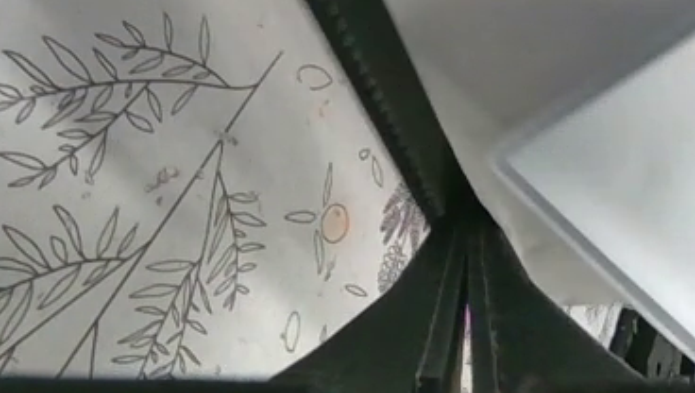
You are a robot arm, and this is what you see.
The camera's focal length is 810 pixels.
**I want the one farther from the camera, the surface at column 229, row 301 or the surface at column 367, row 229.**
The surface at column 367, row 229.

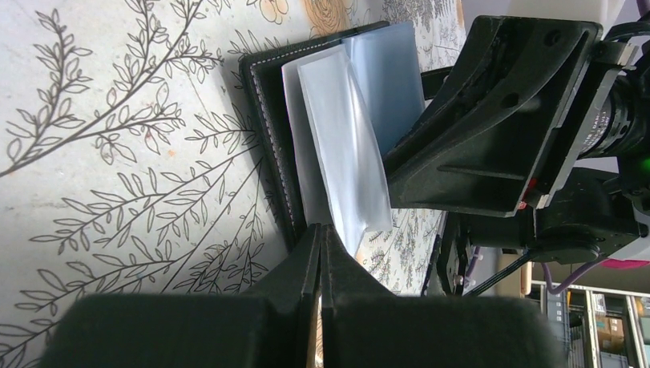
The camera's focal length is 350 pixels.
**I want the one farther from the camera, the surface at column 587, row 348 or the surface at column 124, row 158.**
The surface at column 587, row 348.

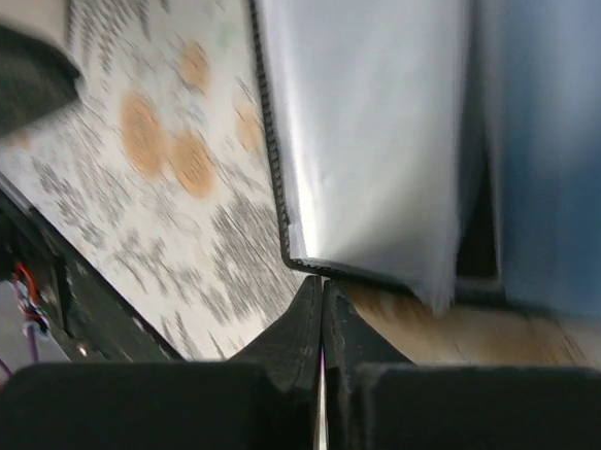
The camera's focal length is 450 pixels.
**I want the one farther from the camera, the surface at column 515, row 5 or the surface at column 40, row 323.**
The surface at column 40, row 323.

